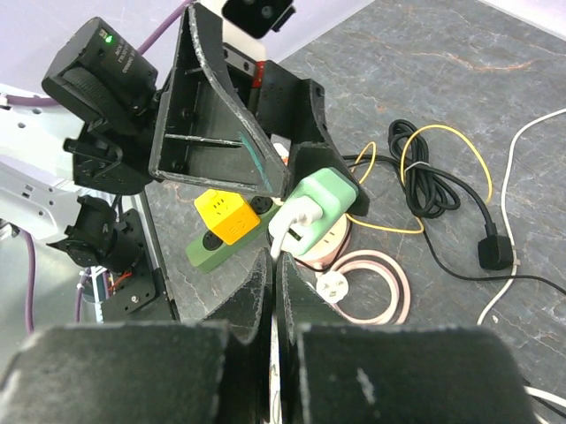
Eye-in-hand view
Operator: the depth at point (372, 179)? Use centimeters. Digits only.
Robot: 50.9
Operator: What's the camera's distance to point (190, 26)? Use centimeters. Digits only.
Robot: 18.9
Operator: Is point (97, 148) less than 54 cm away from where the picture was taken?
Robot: yep
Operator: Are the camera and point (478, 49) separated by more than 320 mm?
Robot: yep
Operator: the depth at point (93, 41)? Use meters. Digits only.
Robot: 0.228
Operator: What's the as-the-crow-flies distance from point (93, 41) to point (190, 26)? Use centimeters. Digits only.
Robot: 8.6
